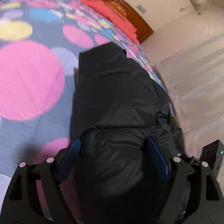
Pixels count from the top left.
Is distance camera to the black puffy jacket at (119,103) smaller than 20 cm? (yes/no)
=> Yes.
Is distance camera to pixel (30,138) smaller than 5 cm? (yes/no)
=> No.
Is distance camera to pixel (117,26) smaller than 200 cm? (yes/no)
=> Yes.
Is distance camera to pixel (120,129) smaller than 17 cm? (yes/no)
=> Yes.
